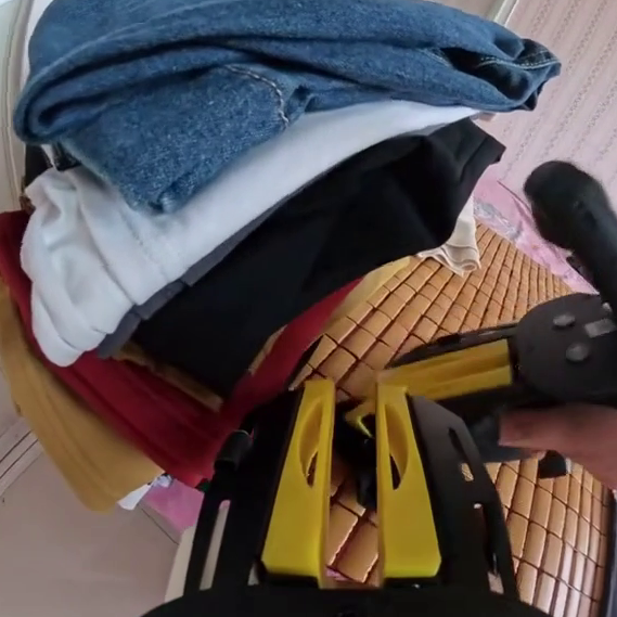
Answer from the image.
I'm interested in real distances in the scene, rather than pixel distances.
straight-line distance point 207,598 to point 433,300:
45.4 cm.
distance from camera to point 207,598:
4.0 cm.
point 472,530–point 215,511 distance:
6.5 cm.
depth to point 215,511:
6.6 cm.
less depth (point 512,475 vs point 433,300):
Point 512,475.
